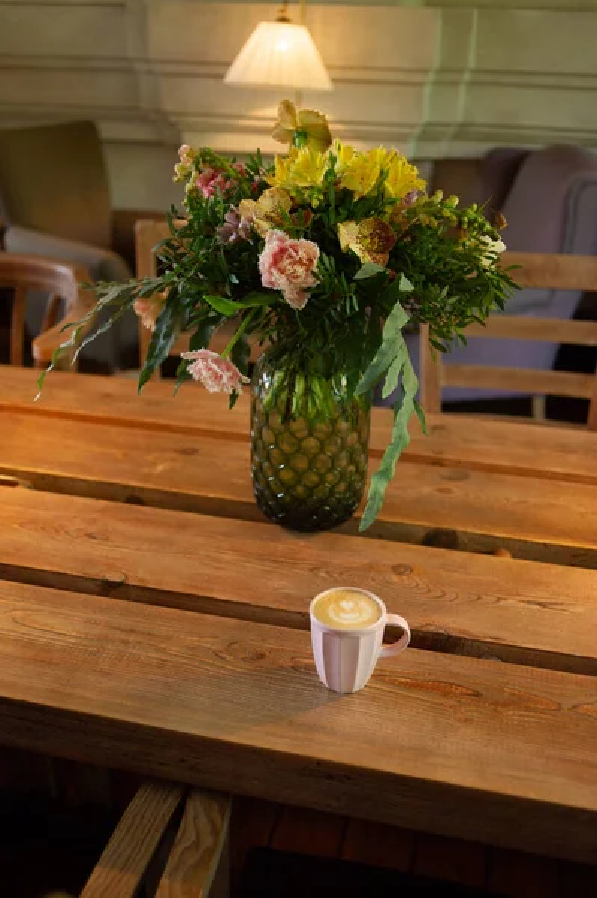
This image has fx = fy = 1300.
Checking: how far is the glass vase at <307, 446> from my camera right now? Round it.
145 centimetres, roughly.

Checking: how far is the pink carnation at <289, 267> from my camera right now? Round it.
124 centimetres, roughly.

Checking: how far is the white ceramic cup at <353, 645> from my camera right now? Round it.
120 centimetres, roughly.

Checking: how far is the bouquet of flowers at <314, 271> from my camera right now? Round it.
125 centimetres, roughly.

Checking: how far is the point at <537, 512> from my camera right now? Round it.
158 centimetres, roughly.

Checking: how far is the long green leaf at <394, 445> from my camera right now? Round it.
122 centimetres, roughly.

